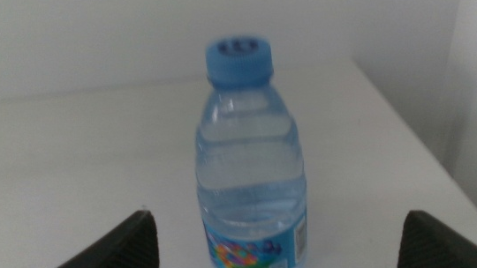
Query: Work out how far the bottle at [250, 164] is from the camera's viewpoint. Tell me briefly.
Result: Its depth is about 201mm.
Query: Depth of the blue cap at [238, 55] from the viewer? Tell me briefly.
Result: Looks like 169mm.
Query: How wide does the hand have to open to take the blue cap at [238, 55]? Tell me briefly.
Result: Best guess: 28mm.
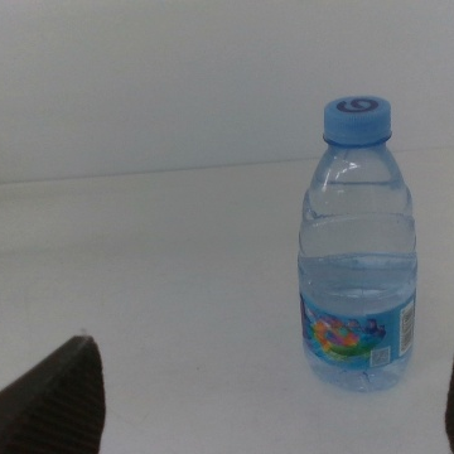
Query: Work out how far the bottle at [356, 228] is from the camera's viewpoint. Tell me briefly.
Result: Its depth is about 279mm.
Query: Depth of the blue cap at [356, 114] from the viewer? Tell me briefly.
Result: Looks like 252mm.
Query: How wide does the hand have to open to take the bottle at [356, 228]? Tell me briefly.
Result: Best guess: 58mm.
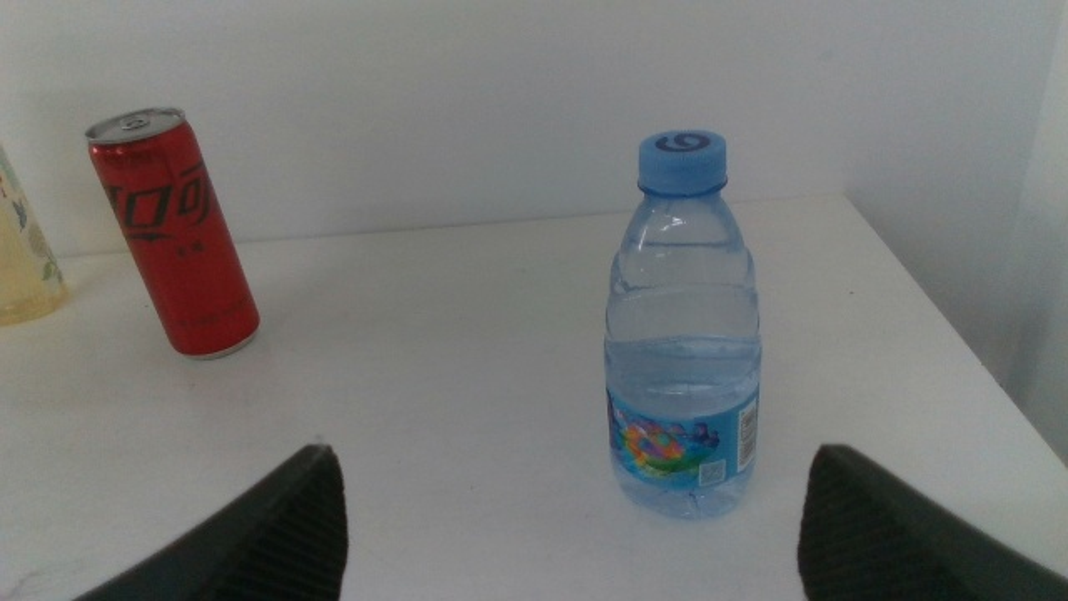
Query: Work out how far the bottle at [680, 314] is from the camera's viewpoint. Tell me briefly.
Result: Its depth is about 282mm.
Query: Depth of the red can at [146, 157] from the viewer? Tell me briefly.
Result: Looks like 422mm.
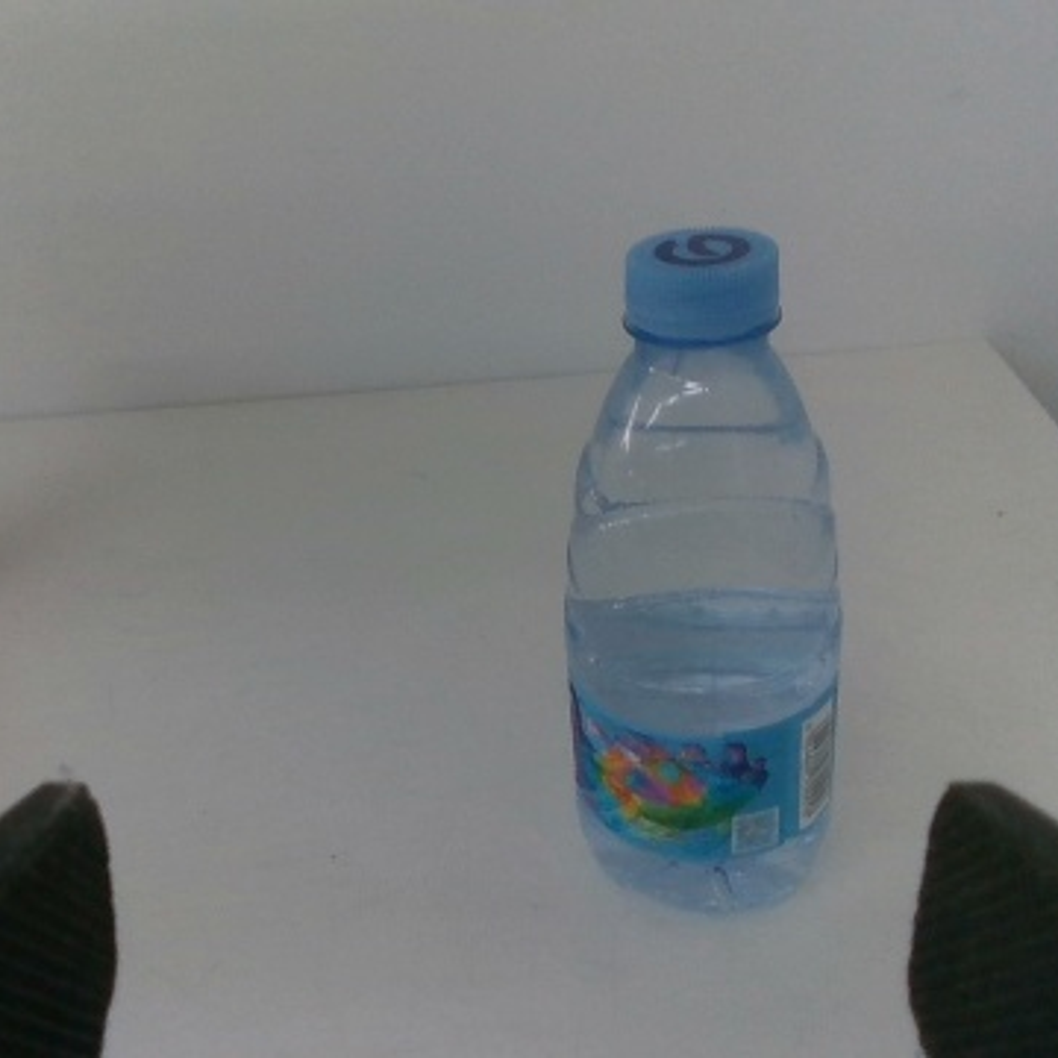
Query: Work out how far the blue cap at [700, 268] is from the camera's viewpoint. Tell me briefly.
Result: Its depth is about 253mm.
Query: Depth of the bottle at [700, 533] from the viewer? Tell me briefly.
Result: Looks like 281mm.
